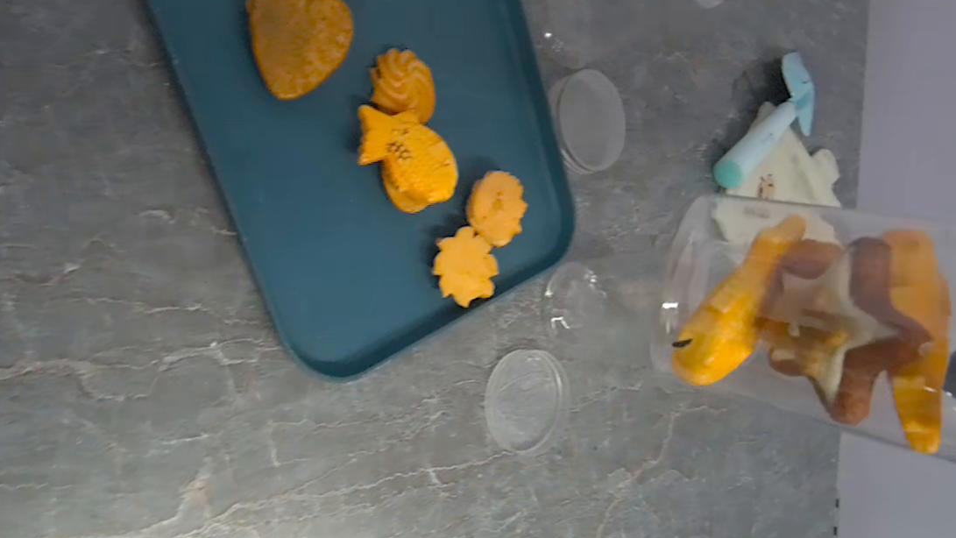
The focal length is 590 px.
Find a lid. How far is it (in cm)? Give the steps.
Pixel: (525, 385)
Opposite edges: (525, 349), (525, 453)
Size in pixels = 453 - 349 = 104 px
Real size: about 6.4 cm
Distance = focal length * real size / size in pixels = 590 * 6.4 / 104 = 36.3 cm
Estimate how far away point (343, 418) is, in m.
0.320
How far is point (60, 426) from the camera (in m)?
0.251
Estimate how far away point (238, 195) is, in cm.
28.5
